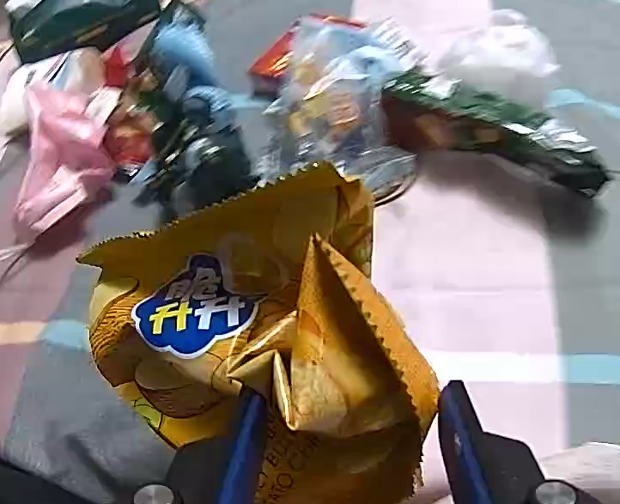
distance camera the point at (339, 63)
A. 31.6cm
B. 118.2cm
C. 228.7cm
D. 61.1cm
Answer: A
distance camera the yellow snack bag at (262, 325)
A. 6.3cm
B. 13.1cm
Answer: B
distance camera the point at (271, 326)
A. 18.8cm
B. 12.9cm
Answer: B
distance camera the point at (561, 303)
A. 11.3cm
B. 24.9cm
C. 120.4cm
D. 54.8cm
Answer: B
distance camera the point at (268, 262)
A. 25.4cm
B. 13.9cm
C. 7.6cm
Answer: B
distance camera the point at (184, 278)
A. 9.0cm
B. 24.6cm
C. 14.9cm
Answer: C
